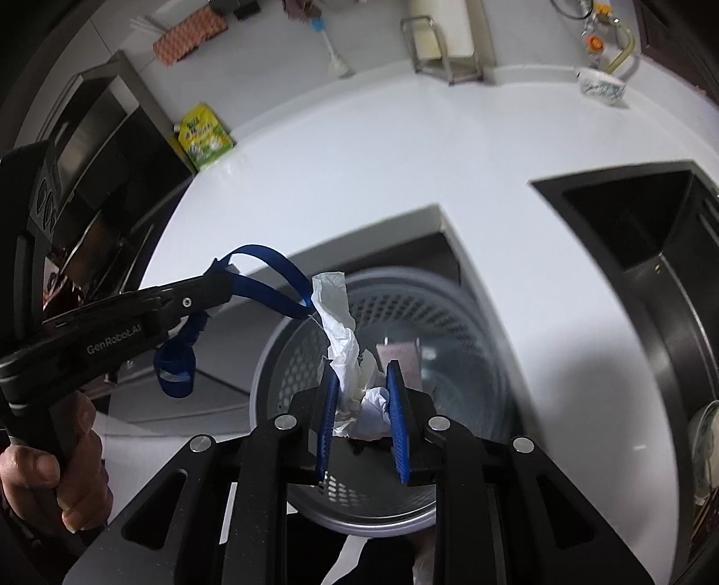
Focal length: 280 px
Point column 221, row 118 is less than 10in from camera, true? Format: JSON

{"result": false}

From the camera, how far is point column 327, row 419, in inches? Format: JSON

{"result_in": 3.3}

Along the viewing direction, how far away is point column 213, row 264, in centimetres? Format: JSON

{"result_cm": 16.0}

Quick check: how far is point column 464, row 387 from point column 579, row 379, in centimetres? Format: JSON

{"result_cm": 23.5}

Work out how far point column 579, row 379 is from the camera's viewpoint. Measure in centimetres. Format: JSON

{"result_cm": 12.0}

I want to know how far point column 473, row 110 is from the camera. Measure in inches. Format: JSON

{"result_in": 12.5}

